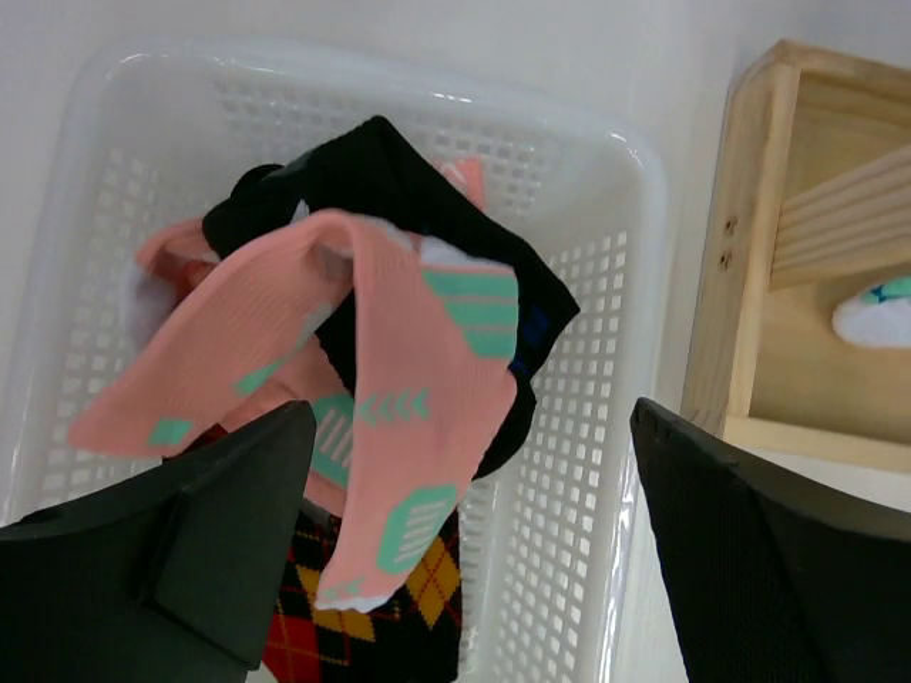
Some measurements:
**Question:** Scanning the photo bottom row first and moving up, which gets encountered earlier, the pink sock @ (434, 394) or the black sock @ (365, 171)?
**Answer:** The pink sock.

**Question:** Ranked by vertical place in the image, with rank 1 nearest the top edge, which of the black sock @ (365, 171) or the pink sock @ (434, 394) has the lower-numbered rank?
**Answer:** The black sock.

